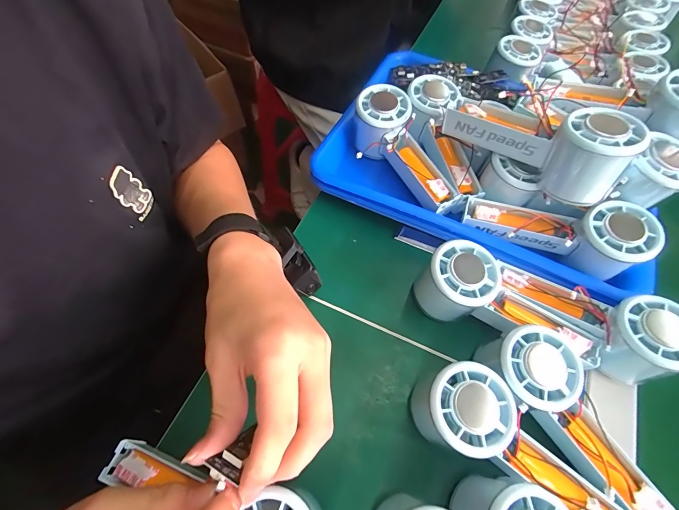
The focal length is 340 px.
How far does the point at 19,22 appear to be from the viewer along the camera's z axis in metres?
0.16

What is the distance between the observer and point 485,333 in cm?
30.1

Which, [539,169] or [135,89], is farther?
[539,169]

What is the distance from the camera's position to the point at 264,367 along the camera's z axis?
0.17 meters

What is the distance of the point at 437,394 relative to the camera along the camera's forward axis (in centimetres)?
22.9

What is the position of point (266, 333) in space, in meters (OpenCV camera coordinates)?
(-0.038, 0.041, 0.179)

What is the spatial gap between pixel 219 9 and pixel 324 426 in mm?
1287

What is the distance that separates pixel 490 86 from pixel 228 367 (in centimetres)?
44.1

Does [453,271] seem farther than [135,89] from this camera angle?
Yes

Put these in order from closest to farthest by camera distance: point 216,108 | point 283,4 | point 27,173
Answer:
point 27,173 → point 216,108 → point 283,4

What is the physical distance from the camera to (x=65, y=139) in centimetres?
19.2

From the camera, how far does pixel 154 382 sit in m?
0.36

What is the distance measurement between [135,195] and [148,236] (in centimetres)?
4.1

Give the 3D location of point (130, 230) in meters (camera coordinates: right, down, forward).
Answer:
(-0.157, -0.018, 0.254)

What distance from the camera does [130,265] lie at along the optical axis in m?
0.27

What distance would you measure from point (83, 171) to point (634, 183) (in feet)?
1.36

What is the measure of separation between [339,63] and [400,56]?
16.4 centimetres

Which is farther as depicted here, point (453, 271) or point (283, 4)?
point (283, 4)

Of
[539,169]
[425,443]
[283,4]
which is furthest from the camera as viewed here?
[283,4]

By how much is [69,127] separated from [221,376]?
6.55 inches

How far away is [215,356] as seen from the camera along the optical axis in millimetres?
200

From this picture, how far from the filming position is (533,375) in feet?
0.77

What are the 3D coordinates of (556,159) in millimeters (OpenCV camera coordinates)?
(181, -80, 283)
